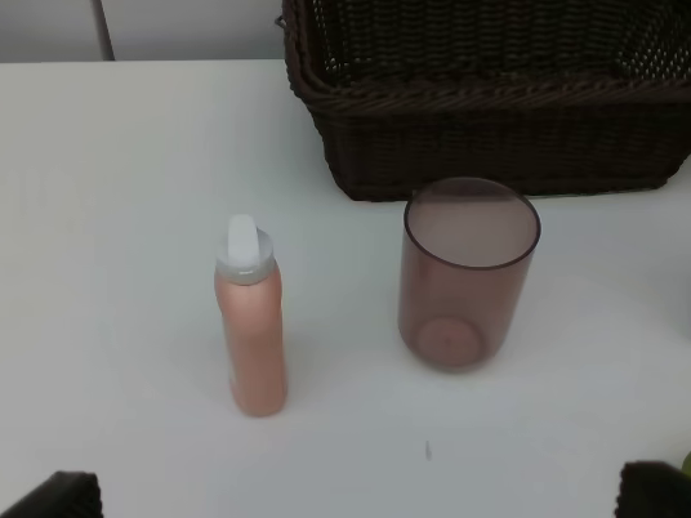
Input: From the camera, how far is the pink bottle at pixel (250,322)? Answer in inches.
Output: 15.0 in
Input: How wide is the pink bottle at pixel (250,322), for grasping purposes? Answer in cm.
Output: 2.9 cm
